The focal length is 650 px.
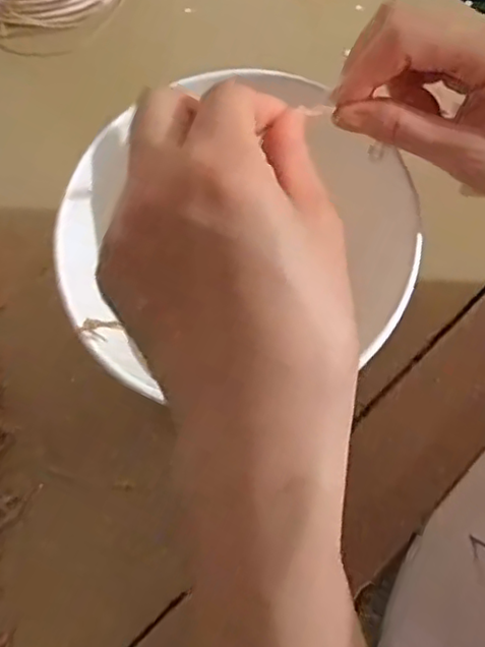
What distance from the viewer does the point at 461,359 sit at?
1.367 feet

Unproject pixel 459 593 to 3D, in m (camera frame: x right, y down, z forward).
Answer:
(0.108, 0.126, 0.362)

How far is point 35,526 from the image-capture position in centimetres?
39.3

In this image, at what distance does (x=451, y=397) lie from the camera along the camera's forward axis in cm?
41.5

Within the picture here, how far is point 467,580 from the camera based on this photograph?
36.3cm

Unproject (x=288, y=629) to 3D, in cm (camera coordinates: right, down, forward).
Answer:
(1.4, 8.8, 22.5)

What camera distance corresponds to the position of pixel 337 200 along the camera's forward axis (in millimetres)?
411

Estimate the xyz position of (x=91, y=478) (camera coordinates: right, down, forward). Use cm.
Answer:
(-8.5, 8.0, 39.7)

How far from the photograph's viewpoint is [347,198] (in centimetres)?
41.0

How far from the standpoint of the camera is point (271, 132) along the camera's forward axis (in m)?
0.212

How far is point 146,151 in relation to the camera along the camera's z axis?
0.594 feet

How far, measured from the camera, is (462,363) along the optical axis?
0.417 meters

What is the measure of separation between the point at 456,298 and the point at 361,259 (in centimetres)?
6.4

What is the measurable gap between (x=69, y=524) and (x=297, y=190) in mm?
273
